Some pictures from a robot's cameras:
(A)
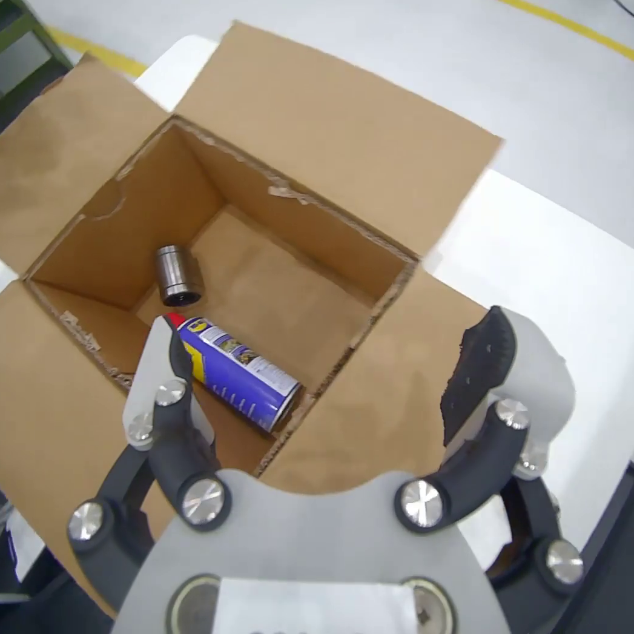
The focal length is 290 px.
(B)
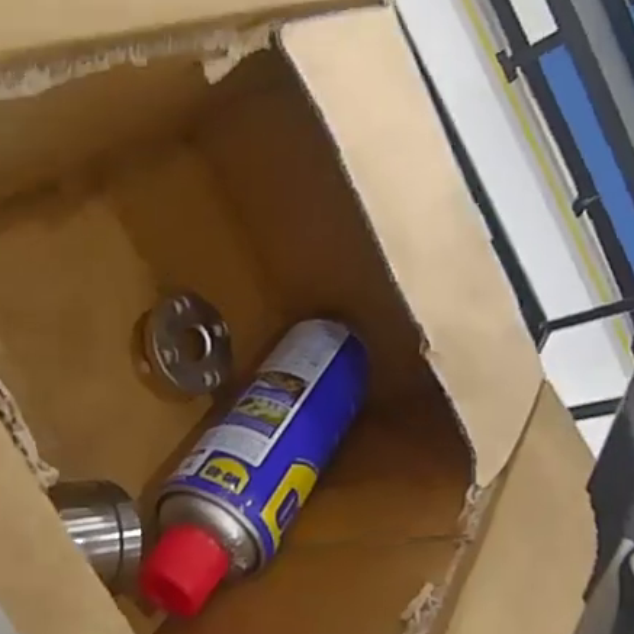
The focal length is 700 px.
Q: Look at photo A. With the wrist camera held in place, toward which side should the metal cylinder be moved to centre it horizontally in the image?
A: Right.
